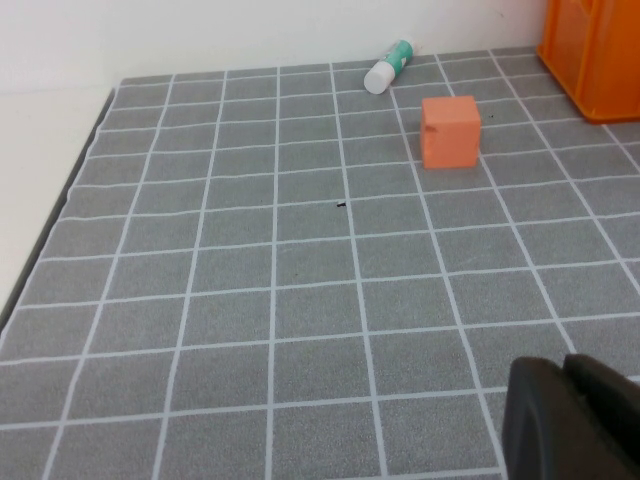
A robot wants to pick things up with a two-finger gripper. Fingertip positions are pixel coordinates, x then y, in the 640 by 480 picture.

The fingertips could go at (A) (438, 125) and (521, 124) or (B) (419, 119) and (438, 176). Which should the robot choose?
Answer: B

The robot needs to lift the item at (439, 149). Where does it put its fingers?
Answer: [[404, 145], [490, 145]]

